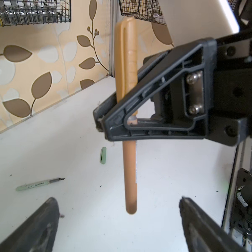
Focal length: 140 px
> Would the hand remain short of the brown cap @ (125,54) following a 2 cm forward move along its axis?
Yes
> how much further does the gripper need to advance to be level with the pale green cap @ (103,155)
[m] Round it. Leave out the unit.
0.31
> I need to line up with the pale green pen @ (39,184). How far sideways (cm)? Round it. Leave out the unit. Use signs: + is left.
22
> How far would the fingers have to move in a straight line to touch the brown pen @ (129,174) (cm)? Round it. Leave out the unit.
2
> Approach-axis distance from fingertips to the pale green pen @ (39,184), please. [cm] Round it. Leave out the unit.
22
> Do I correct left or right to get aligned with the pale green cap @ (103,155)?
left
